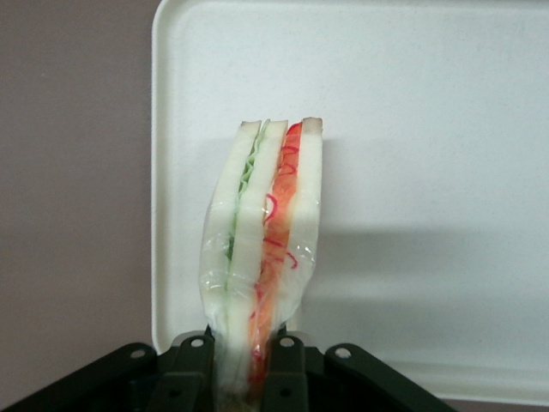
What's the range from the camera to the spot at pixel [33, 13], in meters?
around 0.224 m
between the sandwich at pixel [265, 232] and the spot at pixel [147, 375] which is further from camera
the sandwich at pixel [265, 232]
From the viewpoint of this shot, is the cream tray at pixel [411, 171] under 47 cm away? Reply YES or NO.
YES
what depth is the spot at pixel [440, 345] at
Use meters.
around 0.233 m
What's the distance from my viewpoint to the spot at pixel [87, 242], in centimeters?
around 24.1 cm
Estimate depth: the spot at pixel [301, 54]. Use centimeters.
around 21.5 cm
